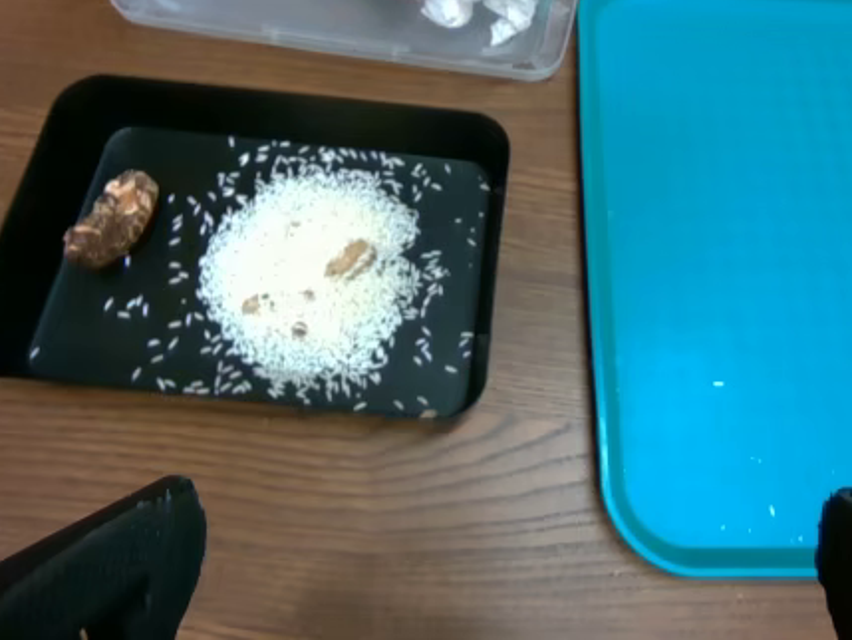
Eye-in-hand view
[request] What's the real length of the small brown scrap at (104, 235), longest dimension?
[reply] Probably 6.2 cm.
[request] How far off is the black tray at (122, 120) from whoever took this picture?
[reply] Close to 40.4 cm.
